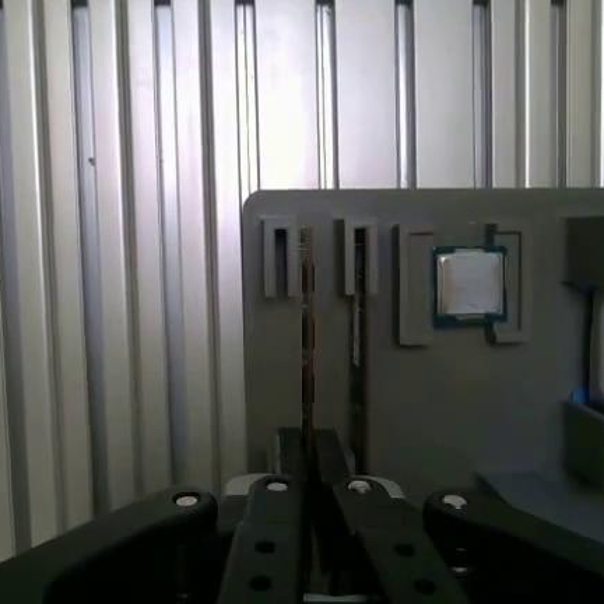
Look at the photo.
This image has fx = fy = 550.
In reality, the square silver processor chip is 3.2 cm wide.
